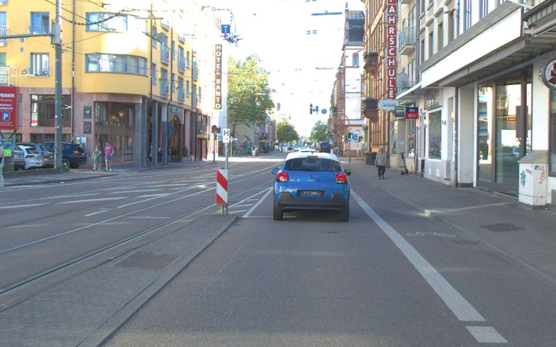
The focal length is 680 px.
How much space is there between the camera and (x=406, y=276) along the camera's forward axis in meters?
8.26

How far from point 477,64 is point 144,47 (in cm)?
3577

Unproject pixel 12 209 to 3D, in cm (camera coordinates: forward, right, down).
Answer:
(1821, -682, 86)

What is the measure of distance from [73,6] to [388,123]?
2363cm

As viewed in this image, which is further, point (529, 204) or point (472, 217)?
point (529, 204)

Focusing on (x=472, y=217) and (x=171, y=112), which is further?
(x=171, y=112)

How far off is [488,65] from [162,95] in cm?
3995

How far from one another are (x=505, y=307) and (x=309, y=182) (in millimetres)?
7908

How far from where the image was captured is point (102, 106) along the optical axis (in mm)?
58964

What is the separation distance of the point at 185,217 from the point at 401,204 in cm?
700

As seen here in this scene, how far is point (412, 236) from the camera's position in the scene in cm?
1209

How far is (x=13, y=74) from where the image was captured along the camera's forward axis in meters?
48.6

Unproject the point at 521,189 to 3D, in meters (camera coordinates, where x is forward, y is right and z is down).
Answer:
(16.60, 6.05, 0.38)

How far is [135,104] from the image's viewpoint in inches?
2322

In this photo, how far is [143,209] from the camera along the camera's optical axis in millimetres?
17923

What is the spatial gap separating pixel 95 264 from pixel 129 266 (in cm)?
45

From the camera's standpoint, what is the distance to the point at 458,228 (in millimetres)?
13665

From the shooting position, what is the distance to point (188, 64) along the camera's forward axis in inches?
2656

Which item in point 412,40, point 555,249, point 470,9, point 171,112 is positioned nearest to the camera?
point 555,249

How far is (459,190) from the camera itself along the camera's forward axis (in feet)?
77.7

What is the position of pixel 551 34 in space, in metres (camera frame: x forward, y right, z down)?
(13.61, 5.62, -2.73)

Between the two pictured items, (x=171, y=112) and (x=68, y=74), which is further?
(x=171, y=112)

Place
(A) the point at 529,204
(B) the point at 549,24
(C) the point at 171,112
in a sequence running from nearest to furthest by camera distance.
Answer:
(B) the point at 549,24
(A) the point at 529,204
(C) the point at 171,112
